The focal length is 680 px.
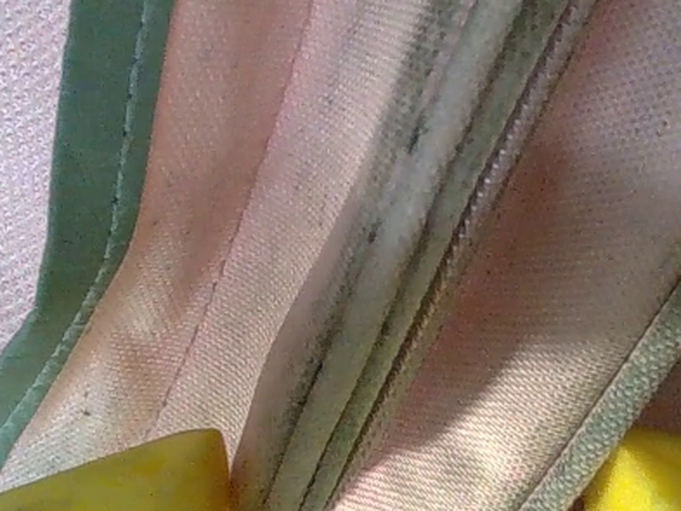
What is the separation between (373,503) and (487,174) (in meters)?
0.051

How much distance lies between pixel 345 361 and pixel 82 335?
0.047m

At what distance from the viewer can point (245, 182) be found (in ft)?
0.332

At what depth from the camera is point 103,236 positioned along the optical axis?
0.104 metres

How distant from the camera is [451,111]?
0.245 feet

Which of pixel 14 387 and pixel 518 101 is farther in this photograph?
pixel 14 387

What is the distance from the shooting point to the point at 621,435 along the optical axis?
8.2 cm

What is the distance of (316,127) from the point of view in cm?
9.1

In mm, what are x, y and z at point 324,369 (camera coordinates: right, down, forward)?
(-2, 14, 87)

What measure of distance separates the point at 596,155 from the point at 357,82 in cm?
3.1

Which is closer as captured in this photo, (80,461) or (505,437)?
(505,437)

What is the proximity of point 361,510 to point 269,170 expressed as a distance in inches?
1.99

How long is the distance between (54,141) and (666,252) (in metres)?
0.084

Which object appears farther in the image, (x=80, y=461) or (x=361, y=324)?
(x=80, y=461)

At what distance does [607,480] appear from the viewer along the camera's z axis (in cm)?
8.4

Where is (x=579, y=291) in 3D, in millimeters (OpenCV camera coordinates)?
(29, 5, 82)

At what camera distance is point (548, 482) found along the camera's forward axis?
0.286 feet

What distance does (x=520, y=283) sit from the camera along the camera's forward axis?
86 millimetres

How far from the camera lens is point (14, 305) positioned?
11.1cm

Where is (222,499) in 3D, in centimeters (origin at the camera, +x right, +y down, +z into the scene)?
(-1.5, 3.2, 9.4)
